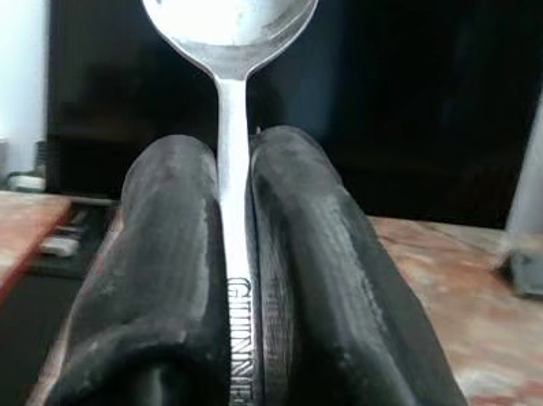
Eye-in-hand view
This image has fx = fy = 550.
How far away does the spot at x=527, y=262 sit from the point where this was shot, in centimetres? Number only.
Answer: 67.2
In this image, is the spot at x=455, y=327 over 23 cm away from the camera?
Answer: Yes.
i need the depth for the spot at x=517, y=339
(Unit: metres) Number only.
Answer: 0.535
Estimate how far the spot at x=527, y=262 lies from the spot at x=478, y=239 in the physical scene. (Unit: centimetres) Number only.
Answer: 21.9
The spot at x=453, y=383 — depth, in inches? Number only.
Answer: 2.8
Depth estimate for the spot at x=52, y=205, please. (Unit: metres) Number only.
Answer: 0.782
